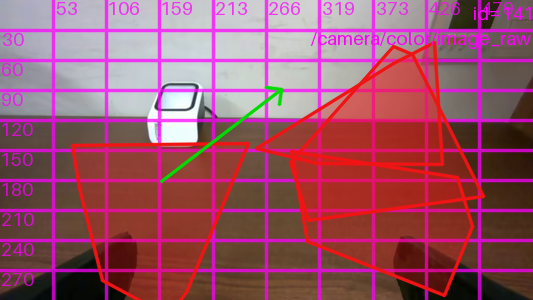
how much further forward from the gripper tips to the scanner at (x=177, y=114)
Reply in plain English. 389 mm along the approach axis.
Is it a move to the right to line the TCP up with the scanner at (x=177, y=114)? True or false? false
